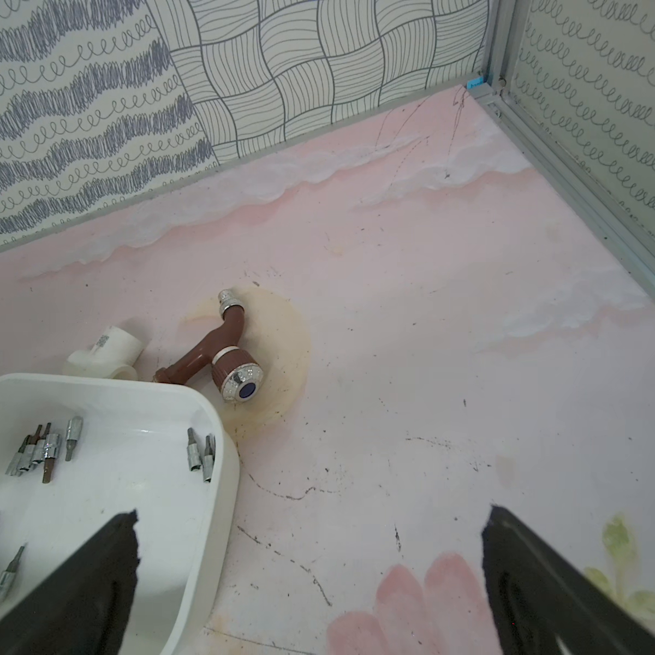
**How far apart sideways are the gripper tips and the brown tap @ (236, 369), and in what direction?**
Centering the tool tip on the brown tap @ (236, 369) calls for a sideways translation of 5.8 cm to the left.

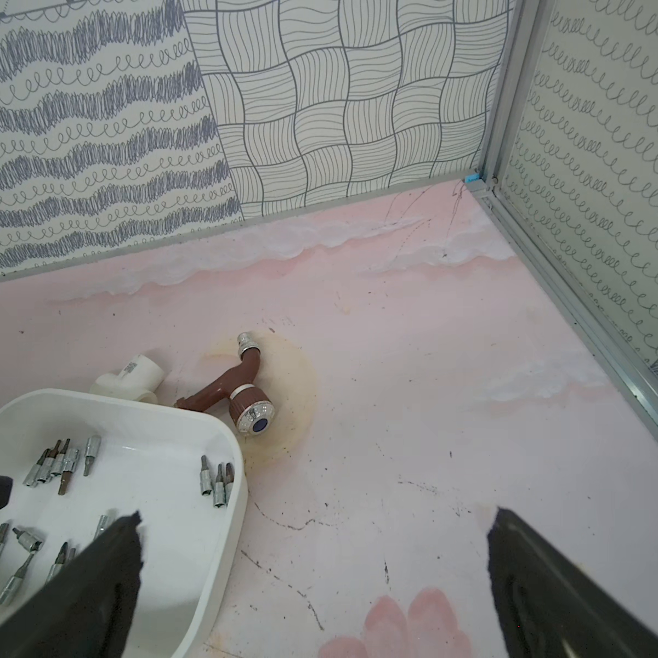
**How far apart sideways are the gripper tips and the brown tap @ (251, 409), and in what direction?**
Centering the tool tip on the brown tap @ (251, 409) calls for a sideways translation of 5.5 cm to the left.

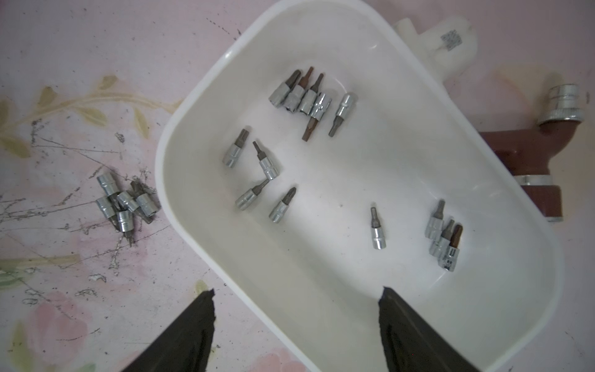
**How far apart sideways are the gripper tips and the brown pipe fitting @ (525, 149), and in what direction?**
Centering the tool tip on the brown pipe fitting @ (525, 149) calls for a sideways translation of 17.7 cm to the right.

